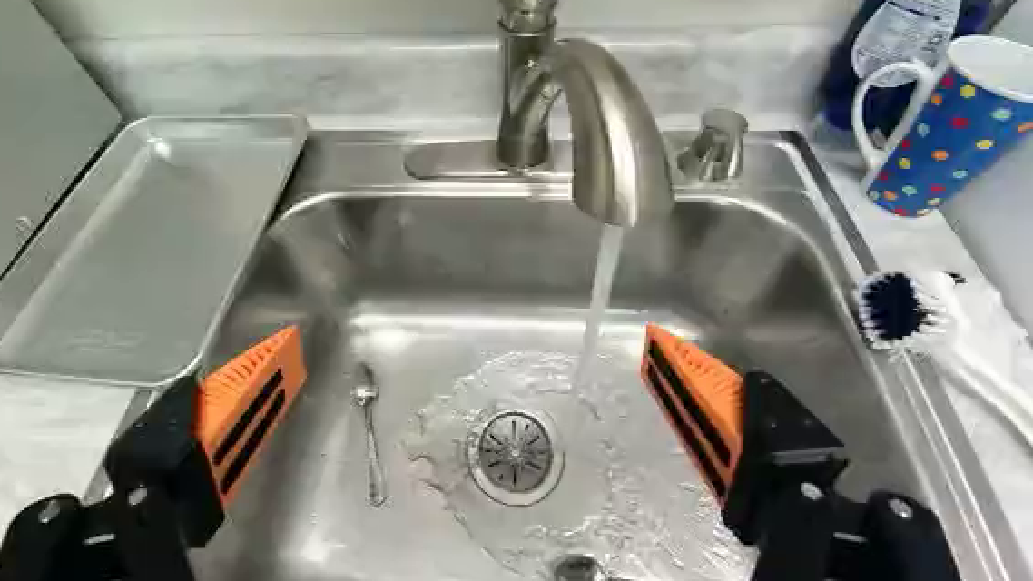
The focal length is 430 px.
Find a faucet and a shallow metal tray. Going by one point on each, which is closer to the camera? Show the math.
Faucet: pixel (612, 138), depth ~ 21.6 cm
Shallow metal tray: pixel (146, 246), depth ~ 44.6 cm
Comparison: 21.6 < 44.6
Answer: faucet
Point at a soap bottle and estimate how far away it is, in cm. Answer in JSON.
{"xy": [915, 20], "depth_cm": 35.4}
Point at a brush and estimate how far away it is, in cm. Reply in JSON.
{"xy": [908, 311], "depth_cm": 31.5}
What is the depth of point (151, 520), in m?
0.097
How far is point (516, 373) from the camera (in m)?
0.550
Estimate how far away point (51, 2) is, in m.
0.474
